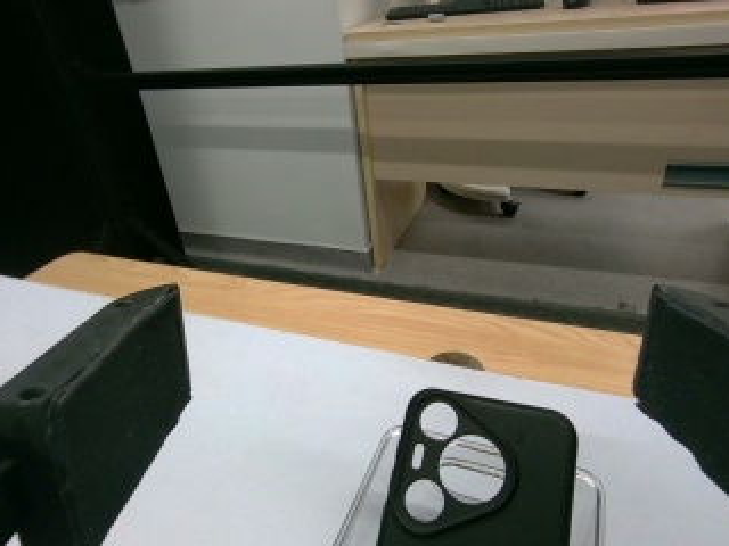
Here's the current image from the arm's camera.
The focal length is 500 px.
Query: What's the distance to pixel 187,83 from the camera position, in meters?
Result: around 1.184 meters
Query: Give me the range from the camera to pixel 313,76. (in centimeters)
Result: around 105.8 centimeters
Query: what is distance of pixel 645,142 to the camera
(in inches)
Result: around 46.6 inches
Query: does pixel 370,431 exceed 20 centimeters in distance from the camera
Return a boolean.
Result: true
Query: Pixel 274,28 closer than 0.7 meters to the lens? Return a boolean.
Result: false
